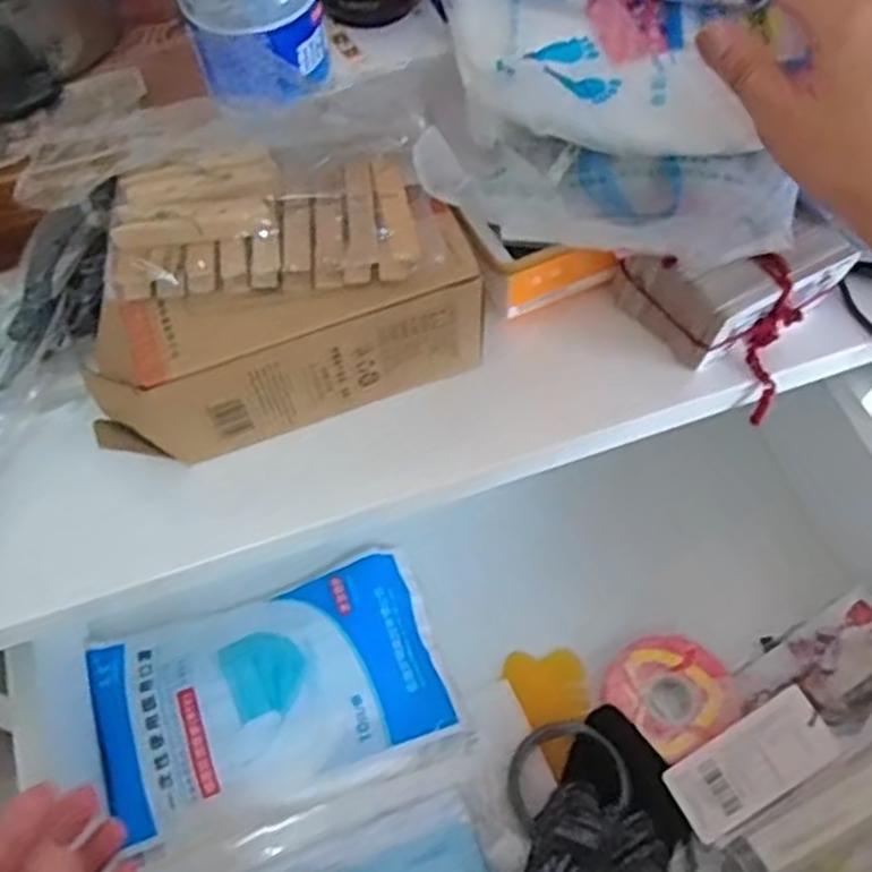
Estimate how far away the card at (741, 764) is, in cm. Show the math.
Edges: (682, 811), (820, 716)
Physical span: about 9.8 cm
Span in the image = sqrt((820 - 682)^2 + (811 - 716)^2) = 168 px
Focal length: about 860 px
Distance = focal length * physical span / span in the image = 860 * 9.8 / 168 = 50.2 cm
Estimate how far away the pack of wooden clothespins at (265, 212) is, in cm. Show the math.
Edges: (110, 231), (412, 210)
Physical span: about 14.1 cm
Span in the image = sqrt((412 - 110)^2 + (231 - 210)^2) = 303 px
Distance = focal length * physical span / span in the image = 860 * 14.1 / 303 = 40.0 cm
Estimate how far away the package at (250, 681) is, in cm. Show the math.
Edges: (100, 764), (429, 645)
Physical span: about 21.7 cm
Span in the image = sqrt((429 - 100)^2 + (764 - 645)^2) = 350 px
Distance = focal length * physical span / span in the image = 860 * 21.7 / 350 = 53.3 cm
